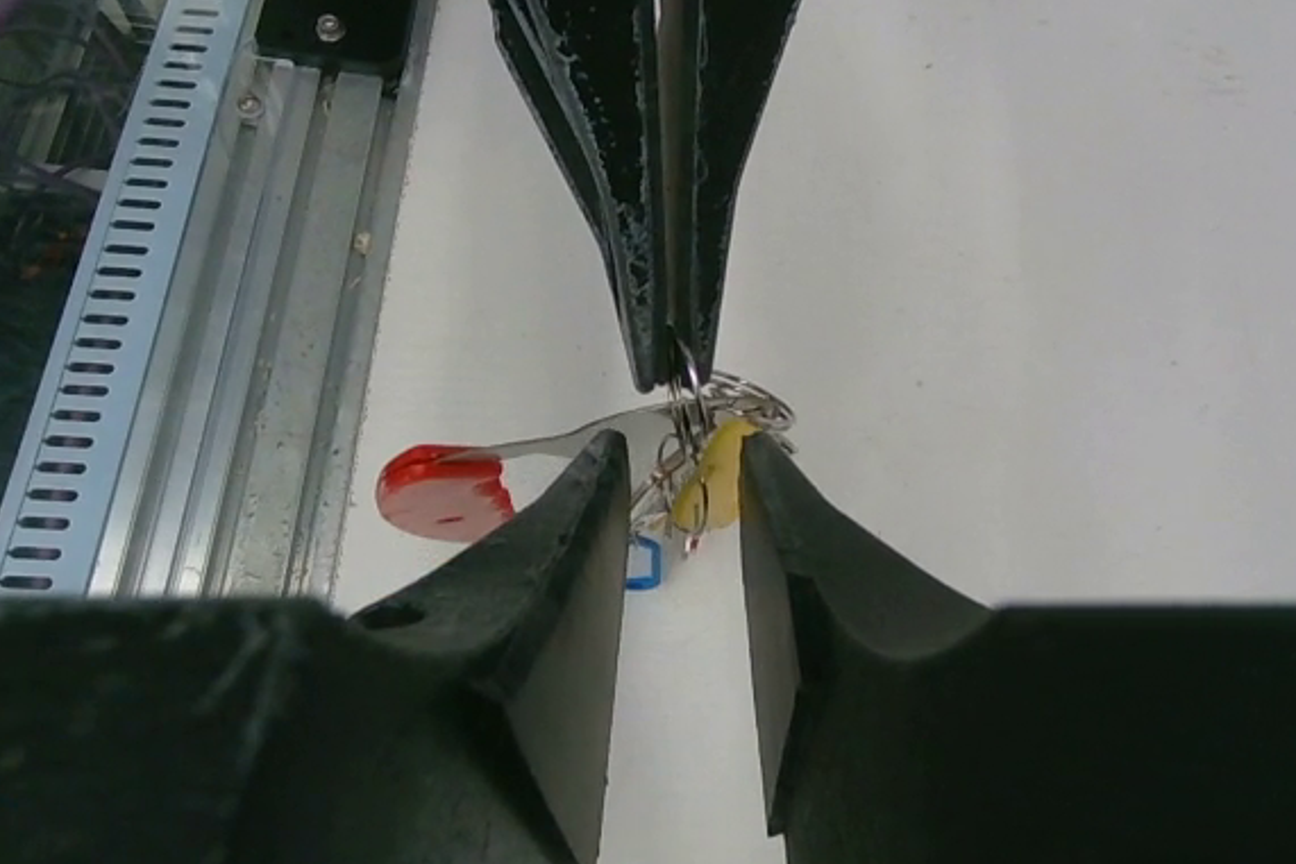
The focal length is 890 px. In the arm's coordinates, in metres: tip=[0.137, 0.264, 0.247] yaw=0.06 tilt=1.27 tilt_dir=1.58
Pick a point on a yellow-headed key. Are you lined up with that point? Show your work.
Yellow-headed key: pixel (718, 470)
Spot straight below the gripper: (674, 467)
Gap right in the picture ≈ 0.008 m
Gap up in the picture ≈ -0.001 m
Picture right, in the arm's axes = (cos(yaw), sin(yaw)) = (cos(0.06), sin(0.06)) = (0.998, 0.060)
Picture up, in the arm's axes = (-sin(yaw), cos(yaw)) = (-0.060, 0.998)
Move = gap right × picture right + gap up × picture up = 0.008 × (0.998, 0.060) + (-0.001) × (-0.060, 0.998) = (0.008, -0.001) m
Target = tip + move = (0.137, 0.264) + (0.008, -0.001) = (0.145, 0.263) m
Distance to move = √(0.008² + (-0.001)²) = 0.008 m
Lined up (within 0.02 m)? 0.008 < 0.02, so yes
